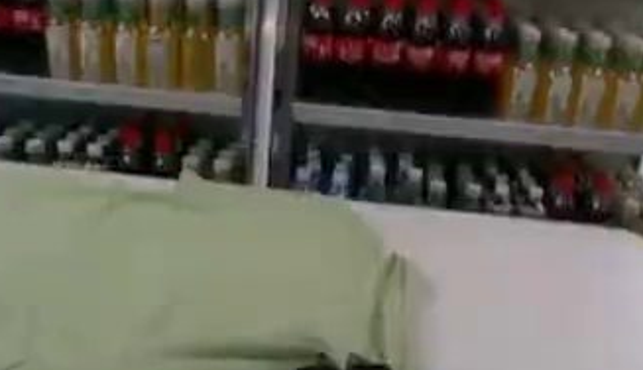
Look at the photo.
How far does the surface at (x=555, y=268) lie from the point of view of this shot? Measure in meters.
0.61 m
How far does the surface at (x=122, y=111) lie from the point of view of this shot? Measure in meters.
1.67 m
How far does the surface at (x=588, y=164) lie from the point of view of this shot? Measure in meters.
1.54 m
How far does the surface at (x=535, y=156) lie from the point of view of this shot? Measure in meters.
1.61 m
How far does the surface at (x=514, y=182) lie from the point of view of this shot? Measure in meters.
1.53 m
How far does the surface at (x=506, y=130) lie from the point of view of this shot? Measure in meters.
1.38 m
Measure how far the surface at (x=588, y=164) and the surface at (x=555, y=268) are from each other. Measure in meters.
1.03 m
distance the surface at (x=313, y=52) and the surface at (x=514, y=182)
Measure in meters.
0.56 m
